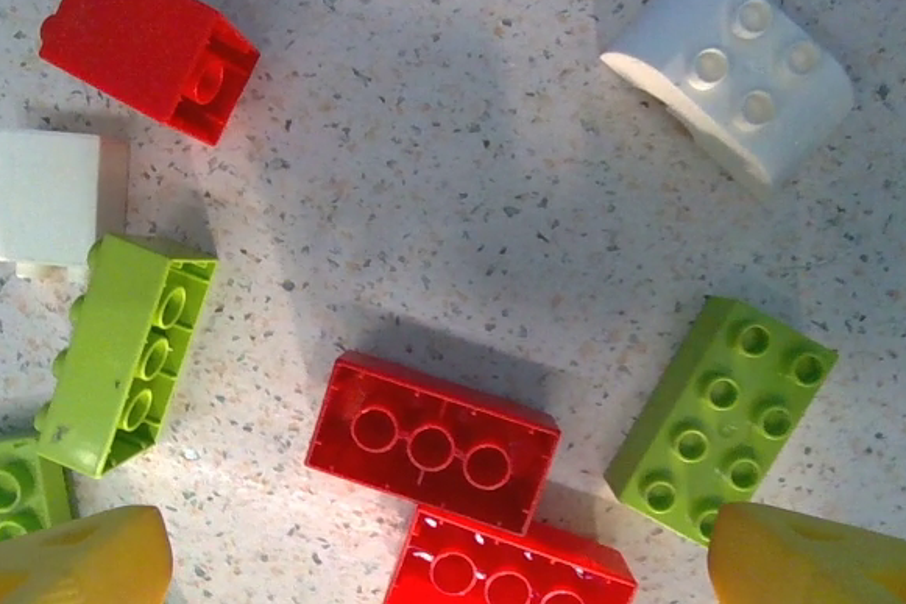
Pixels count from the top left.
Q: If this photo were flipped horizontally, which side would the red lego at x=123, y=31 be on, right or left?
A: Right
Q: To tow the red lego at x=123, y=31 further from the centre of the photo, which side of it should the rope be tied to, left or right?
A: Left
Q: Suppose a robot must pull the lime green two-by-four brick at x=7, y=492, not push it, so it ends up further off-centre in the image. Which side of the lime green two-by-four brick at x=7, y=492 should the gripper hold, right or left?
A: Left
